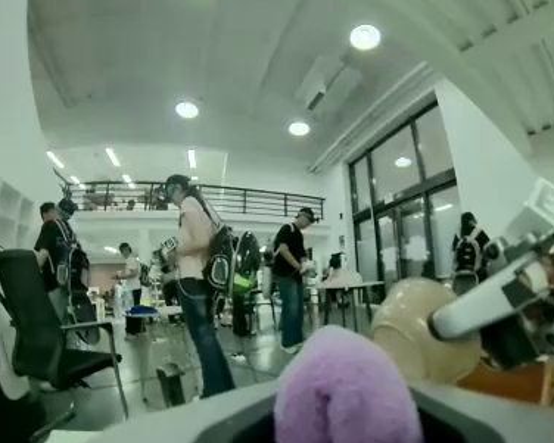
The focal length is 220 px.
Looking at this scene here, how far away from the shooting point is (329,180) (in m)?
7.108

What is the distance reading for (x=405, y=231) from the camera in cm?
428.0

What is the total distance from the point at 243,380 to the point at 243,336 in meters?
1.663

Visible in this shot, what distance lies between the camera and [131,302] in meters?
1.360

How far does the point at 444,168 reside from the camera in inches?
138.07

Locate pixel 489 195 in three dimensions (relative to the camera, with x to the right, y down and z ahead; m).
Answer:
(3.025, -0.555, 2.358)

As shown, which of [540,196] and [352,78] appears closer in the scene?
[540,196]

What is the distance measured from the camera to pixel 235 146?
6.744 m

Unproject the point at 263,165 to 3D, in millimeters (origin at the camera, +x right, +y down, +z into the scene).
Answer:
(-453, -1730, 7109)

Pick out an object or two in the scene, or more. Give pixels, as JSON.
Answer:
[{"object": "cloth", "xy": [349, 408]}]

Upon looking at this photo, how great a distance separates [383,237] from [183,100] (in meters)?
6.068

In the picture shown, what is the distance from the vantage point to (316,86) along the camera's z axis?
4527mm

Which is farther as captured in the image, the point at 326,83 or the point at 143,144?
the point at 143,144

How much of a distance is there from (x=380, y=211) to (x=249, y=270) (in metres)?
4.596

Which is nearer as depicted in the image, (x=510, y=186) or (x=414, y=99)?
(x=510, y=186)

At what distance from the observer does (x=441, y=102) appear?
3.239 meters

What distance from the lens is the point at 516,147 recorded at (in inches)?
70.36

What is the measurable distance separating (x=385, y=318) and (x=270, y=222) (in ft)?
20.522
